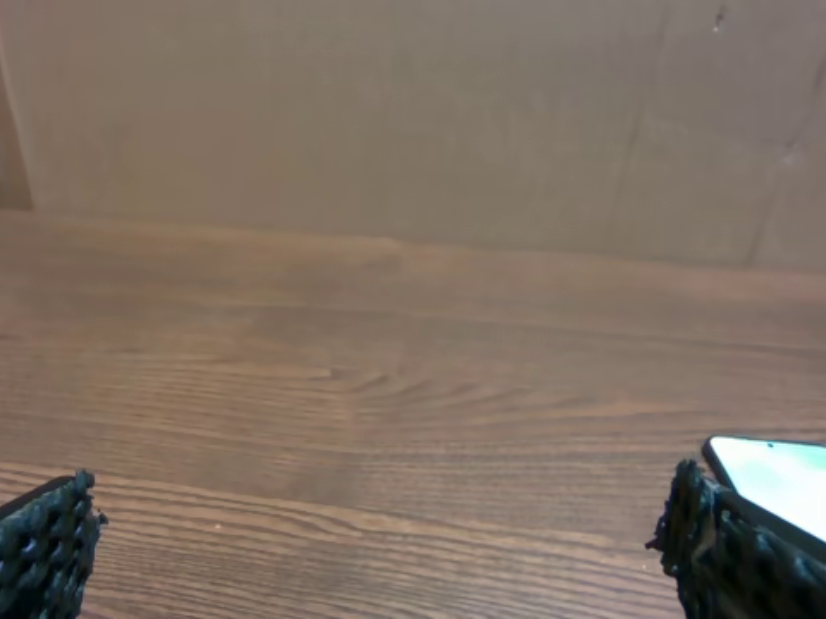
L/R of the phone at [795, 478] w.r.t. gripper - Right
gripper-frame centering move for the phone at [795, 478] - Right 0.25 m / down 0.15 m
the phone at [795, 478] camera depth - 0.31 m
